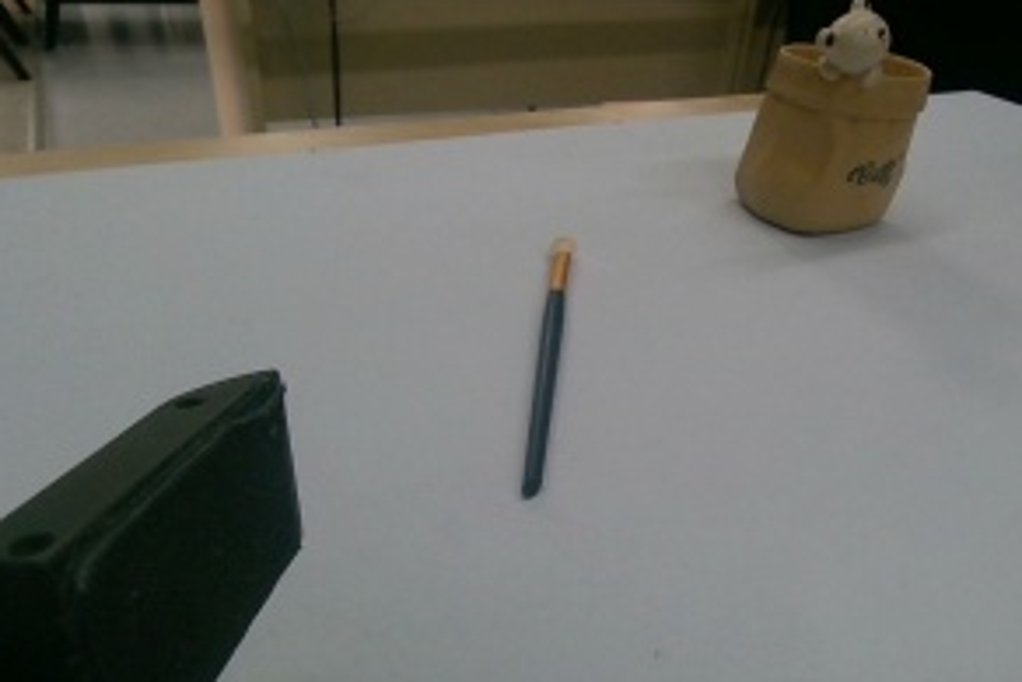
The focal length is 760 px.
| camera depth of the tan cup | 36 centimetres |
| estimated width of the tan cup | 8 centimetres |
